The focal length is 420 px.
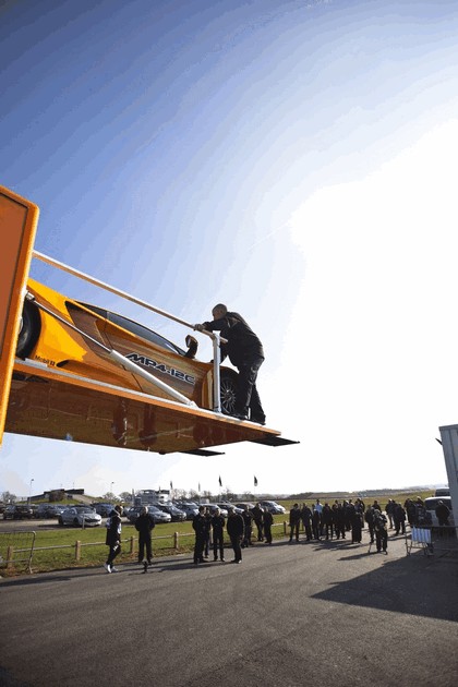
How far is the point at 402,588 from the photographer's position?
302 inches

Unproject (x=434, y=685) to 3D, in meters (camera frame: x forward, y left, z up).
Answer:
(3.59, -1.77, -2.94)

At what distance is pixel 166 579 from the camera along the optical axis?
30.1 ft

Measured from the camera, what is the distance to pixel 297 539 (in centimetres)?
1714

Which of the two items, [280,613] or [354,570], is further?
[354,570]

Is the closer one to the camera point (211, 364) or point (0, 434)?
point (0, 434)

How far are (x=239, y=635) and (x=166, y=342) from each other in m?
3.65

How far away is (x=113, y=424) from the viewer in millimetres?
4332

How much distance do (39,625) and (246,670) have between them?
3308 mm

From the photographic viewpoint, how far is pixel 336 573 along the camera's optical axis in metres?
9.24

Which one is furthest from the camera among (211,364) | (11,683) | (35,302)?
(211,364)

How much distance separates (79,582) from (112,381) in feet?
24.6

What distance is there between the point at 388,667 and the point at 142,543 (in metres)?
8.38

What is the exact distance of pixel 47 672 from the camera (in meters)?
4.01

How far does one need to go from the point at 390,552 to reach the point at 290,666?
33.4 ft

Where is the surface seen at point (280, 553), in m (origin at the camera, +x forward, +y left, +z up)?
(13.31, -1.66, -6.71)

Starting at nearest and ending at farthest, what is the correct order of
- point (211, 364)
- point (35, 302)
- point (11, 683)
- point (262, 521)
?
point (35, 302) < point (11, 683) < point (211, 364) < point (262, 521)

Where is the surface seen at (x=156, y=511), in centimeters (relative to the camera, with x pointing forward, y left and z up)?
(3058, 533, -1238)

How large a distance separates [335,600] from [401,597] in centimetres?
121

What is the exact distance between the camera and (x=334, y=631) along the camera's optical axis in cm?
510

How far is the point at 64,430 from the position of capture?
4.61m

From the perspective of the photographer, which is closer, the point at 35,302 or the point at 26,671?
the point at 35,302

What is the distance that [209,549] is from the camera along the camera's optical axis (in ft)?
49.1
